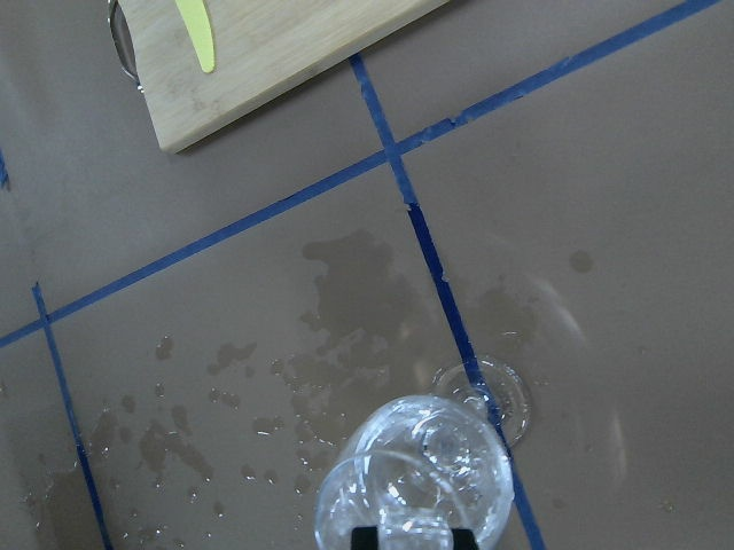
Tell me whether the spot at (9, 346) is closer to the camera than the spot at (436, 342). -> Nope
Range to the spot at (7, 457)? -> I'd say 568 mm.
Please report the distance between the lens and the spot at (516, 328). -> 371 mm, roughly.
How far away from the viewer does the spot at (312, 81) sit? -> 427 mm, roughly.
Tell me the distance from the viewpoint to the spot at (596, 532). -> Its depth is about 354 mm.
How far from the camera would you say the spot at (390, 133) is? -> Its depth is about 404 mm.
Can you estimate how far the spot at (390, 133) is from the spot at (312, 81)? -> Roughly 82 mm.
